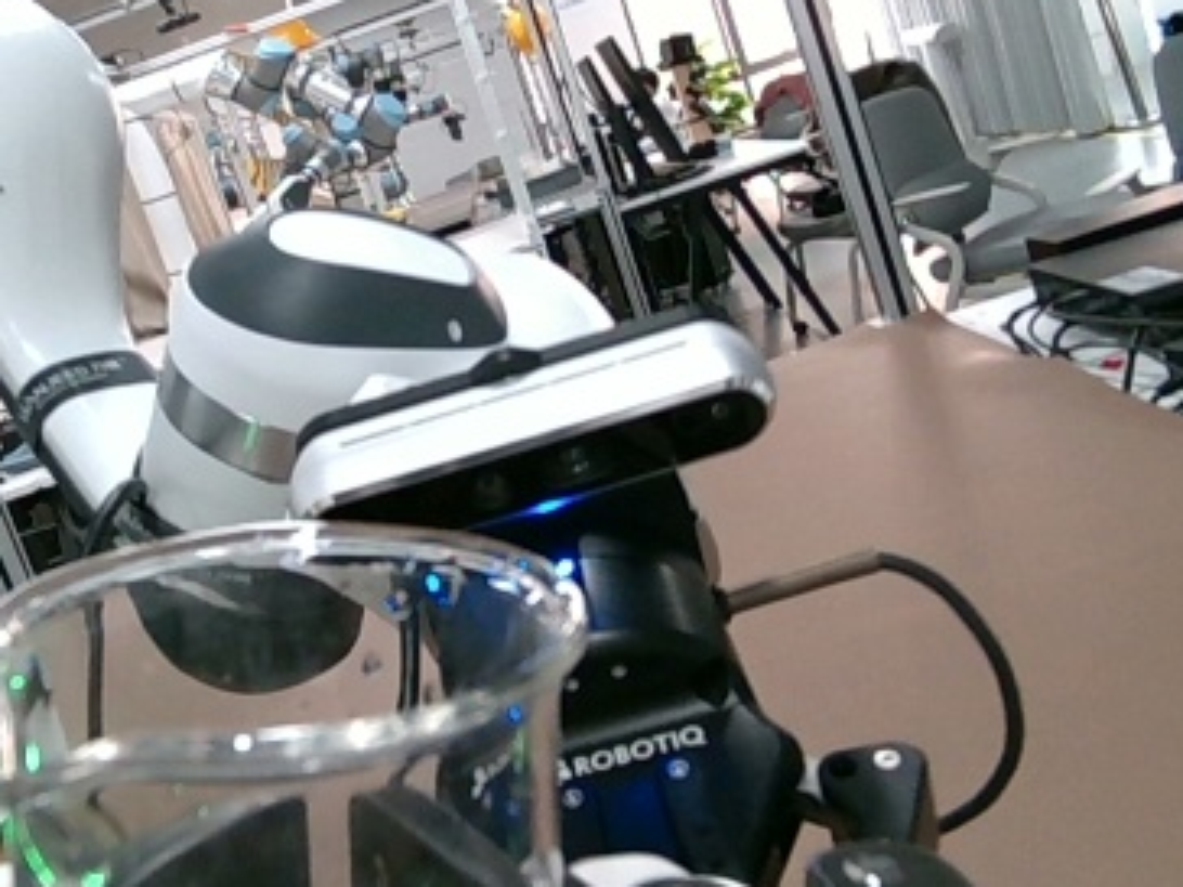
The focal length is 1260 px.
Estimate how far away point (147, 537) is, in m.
0.45
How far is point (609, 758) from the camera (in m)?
0.30
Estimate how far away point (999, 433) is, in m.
1.06
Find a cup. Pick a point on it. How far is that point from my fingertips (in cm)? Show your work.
Where the fingertips would meet: pixel (340, 784), depth: about 16.4 cm
Cup: pixel (268, 745), depth: about 9.8 cm
Forward = object depth - fingertip depth = 9.8 - 16.4 = -6.6 cm
Right of the fingertips: about -0.1 cm
Down from the fingertips: about -2.7 cm
Total distance = sqrt(forward^2 + right^2 + down^2) = sqrt((-6.6)^2 + (-0.1)^2 + (-2.7)^2) = 7.1 cm
